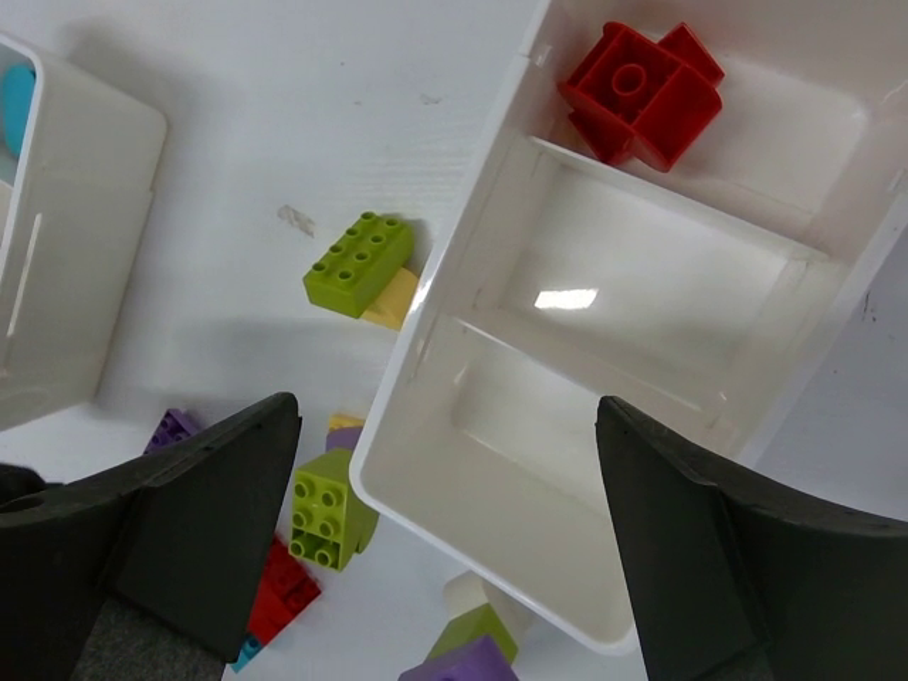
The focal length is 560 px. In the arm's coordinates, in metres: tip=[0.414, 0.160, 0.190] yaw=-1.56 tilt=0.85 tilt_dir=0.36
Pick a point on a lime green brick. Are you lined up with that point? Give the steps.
Lime green brick: at (373, 248)
Going straight down, the gripper lands at: (545, 359)
Error right in the image ≈ -0.101 m
Error up in the image ≈ 0.053 m
Image right, in the arm's axes = (cos(yaw), sin(yaw)) = (cos(-1.56), sin(-1.56)) = (0.011, -1.000)
Image up, in the arm's axes = (-sin(yaw), cos(yaw)) = (1.000, 0.011)
Move = error right × image right + error up × image up = -0.101 × (0.011, -1.000) + 0.053 × (1.000, 0.011) = (0.052, 0.102) m
New position = tip + move = (0.414, 0.160) + (0.052, 0.102) = (0.466, 0.262) m
Length of the move = √(0.052² + 0.102²) = 0.114 m
Lined up (within 0.02 m)? 0.114 ≥ 0.02, so no
